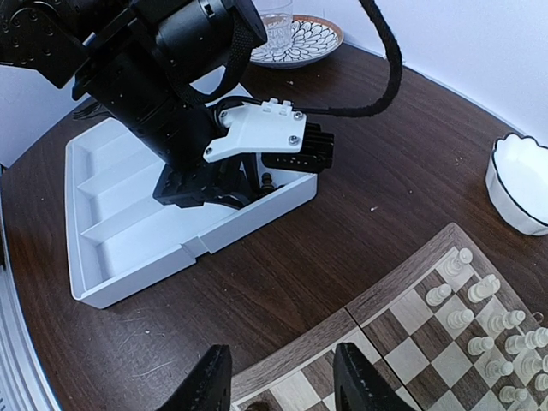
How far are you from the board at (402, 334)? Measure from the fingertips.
16.2 cm
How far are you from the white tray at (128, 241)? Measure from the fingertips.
27.6 cm
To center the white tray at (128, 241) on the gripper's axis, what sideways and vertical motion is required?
left by 17.6 cm / down by 7.6 cm
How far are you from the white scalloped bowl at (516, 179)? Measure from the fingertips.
37.8 cm
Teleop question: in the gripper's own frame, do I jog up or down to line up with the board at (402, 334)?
down
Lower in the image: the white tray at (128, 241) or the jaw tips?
the jaw tips
